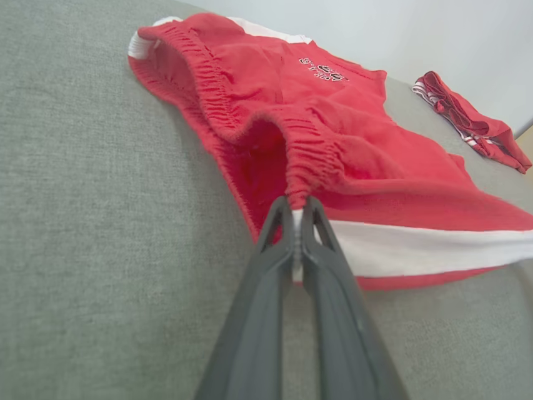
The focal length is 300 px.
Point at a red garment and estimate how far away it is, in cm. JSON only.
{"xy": [472, 124], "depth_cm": 44.8}
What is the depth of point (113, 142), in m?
0.159
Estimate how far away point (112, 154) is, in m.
0.154
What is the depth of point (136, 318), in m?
0.120
